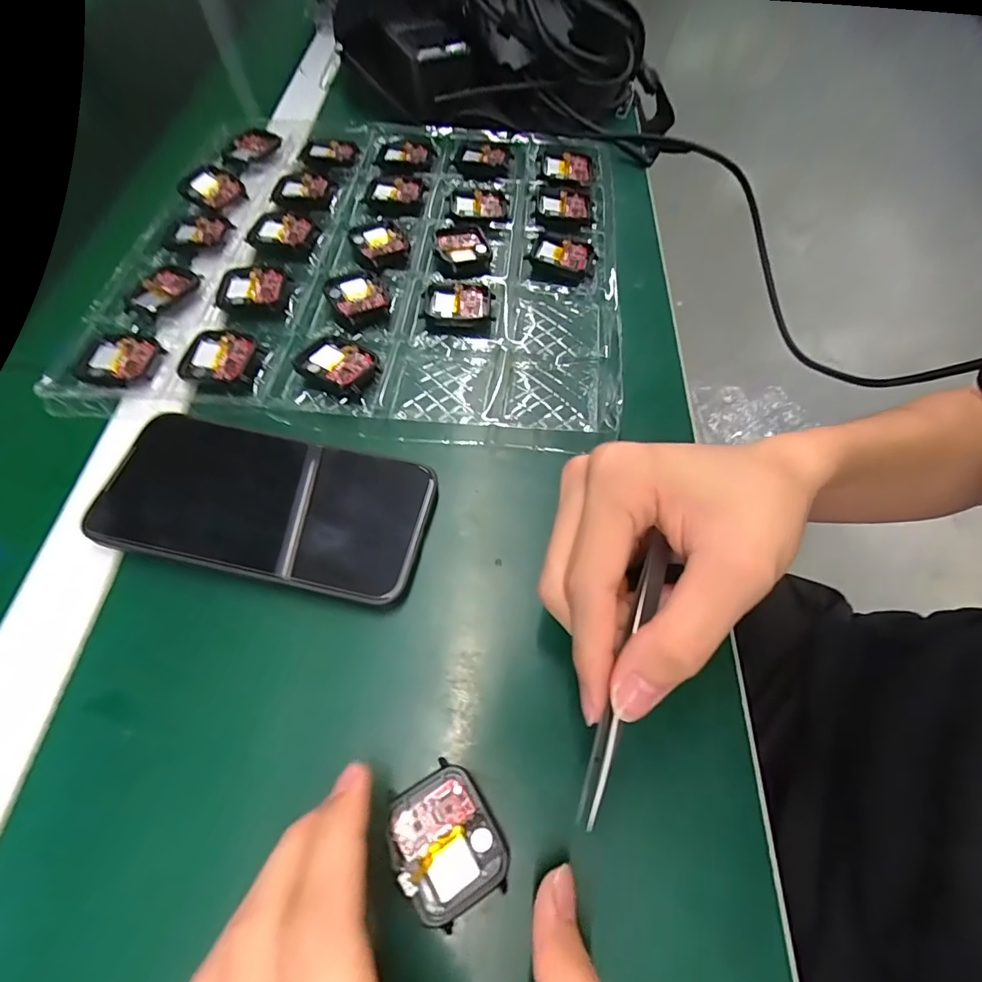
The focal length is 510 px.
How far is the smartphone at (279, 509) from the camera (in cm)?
25.8
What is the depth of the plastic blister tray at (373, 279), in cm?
36.4
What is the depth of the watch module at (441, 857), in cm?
19.3
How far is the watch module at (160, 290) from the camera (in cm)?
34.3
